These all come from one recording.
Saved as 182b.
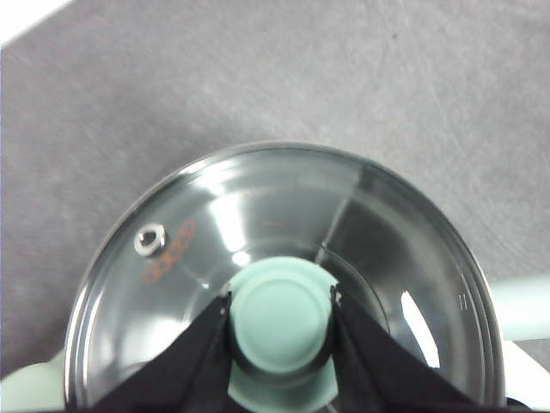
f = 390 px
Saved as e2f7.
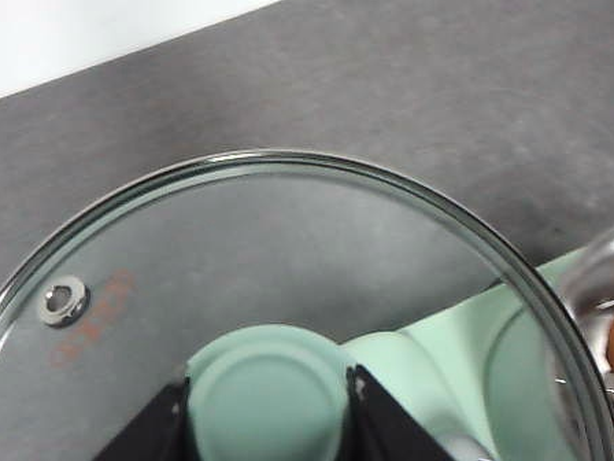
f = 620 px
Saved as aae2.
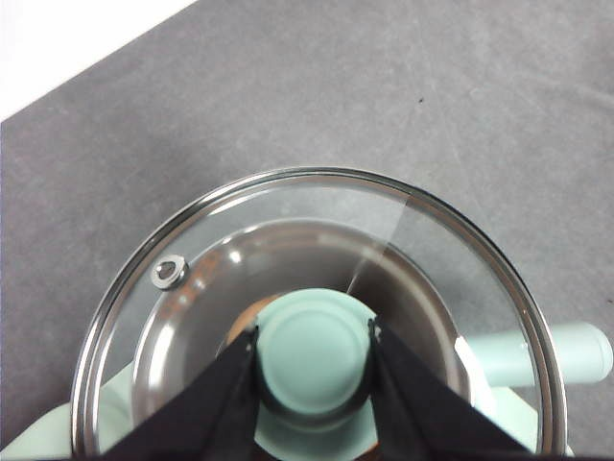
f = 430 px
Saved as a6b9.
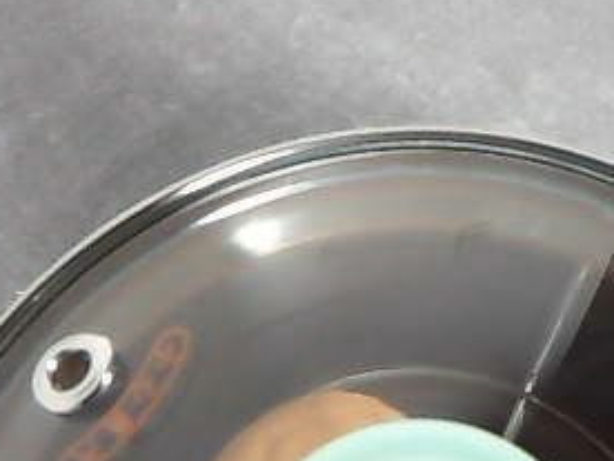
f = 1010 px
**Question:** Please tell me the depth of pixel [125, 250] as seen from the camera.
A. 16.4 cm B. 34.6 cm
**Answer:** A

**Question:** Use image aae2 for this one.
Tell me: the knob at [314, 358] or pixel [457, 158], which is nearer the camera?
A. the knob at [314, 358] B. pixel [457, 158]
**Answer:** A

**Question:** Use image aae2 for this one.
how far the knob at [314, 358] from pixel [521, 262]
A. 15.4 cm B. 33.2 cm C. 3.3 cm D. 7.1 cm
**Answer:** B

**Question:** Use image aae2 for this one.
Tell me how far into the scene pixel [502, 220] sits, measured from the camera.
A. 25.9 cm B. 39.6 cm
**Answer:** B

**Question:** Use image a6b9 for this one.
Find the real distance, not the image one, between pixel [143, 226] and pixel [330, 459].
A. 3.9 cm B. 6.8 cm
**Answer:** B

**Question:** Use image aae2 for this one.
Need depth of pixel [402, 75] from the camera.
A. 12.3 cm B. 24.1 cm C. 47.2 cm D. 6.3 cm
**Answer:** C

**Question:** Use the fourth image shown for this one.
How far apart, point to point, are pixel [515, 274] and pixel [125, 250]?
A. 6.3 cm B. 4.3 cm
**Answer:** A

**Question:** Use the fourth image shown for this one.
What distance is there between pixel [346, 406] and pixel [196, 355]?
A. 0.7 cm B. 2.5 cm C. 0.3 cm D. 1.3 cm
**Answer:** B

